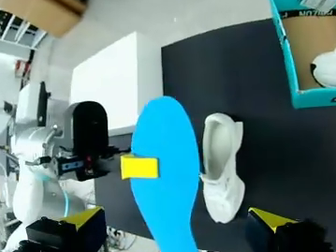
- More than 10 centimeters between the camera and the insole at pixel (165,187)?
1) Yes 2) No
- 1)
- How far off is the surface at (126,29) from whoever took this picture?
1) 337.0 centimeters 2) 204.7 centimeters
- 2)
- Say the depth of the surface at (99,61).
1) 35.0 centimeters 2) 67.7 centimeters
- 2)
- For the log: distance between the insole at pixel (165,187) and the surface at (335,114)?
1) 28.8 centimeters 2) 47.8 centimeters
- 2)
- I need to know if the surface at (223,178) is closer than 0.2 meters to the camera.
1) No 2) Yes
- 1)
